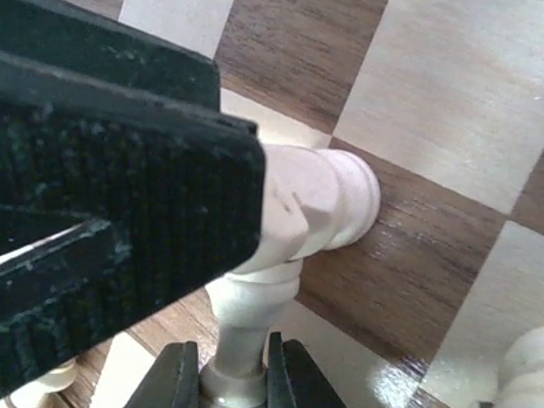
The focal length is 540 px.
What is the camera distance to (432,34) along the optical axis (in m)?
0.085

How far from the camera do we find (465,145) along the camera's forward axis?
0.084 meters

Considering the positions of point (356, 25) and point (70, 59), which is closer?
point (70, 59)

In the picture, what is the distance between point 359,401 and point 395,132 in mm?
46

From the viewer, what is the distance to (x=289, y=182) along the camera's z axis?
7.6 centimetres

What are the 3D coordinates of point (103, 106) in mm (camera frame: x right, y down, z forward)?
(-14, -8, 42)

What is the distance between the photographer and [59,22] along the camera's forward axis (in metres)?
0.058

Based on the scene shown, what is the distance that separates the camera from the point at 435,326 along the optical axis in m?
0.087

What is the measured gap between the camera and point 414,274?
0.290ft

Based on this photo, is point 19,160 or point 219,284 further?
point 219,284

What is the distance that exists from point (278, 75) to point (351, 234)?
3.3cm

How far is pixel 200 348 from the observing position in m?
0.111

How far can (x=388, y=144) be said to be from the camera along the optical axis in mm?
90

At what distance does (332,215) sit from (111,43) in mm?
40

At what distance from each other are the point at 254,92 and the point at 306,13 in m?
0.017

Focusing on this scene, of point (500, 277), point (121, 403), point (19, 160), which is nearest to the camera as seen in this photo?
point (19, 160)

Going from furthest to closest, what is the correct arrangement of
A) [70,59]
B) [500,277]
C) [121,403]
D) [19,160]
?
[121,403]
[500,277]
[70,59]
[19,160]

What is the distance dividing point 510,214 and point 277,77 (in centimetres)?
4.6

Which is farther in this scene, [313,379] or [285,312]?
[285,312]

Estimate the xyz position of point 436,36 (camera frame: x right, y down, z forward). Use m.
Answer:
(0.026, -0.026, 0.085)

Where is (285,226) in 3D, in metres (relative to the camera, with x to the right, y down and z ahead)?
(0.002, 0.003, 0.071)

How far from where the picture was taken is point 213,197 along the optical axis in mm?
52

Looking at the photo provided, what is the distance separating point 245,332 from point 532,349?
41 millimetres
